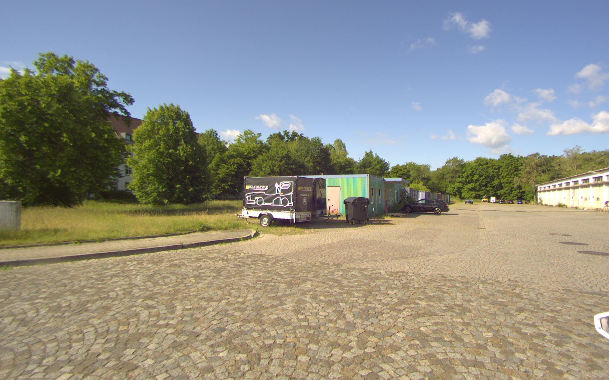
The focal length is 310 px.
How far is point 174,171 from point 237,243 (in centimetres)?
3172

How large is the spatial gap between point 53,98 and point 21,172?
19.6ft

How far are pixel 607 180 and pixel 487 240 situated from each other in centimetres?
4651

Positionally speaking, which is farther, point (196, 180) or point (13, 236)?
point (196, 180)

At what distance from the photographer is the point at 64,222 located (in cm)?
1035

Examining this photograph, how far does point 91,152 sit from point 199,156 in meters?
16.2

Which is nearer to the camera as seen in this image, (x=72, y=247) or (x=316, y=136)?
(x=72, y=247)

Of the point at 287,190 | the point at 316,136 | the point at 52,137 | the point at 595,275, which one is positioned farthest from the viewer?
the point at 316,136

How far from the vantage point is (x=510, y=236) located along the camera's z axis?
12.2 metres

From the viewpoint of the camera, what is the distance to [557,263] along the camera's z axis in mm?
7157

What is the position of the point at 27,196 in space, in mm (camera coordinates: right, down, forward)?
(-18302, 261, 20450)

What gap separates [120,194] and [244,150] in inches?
1211

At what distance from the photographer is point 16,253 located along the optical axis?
775 cm

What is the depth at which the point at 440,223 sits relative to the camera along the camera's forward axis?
17370 millimetres

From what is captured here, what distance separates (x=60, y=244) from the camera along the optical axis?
878 cm

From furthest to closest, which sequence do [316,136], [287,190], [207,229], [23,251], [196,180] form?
[316,136], [196,180], [287,190], [207,229], [23,251]

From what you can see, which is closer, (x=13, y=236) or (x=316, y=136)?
(x=13, y=236)

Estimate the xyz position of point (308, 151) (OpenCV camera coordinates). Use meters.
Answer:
(0.31, -7.65, 60.98)

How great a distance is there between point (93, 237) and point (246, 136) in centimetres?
6833

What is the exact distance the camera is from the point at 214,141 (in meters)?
64.4

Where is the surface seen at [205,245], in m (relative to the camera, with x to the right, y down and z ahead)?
(-3.10, 1.57, 9.58)

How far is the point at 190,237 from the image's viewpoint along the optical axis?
10400 mm

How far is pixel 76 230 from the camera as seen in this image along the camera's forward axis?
977 centimetres
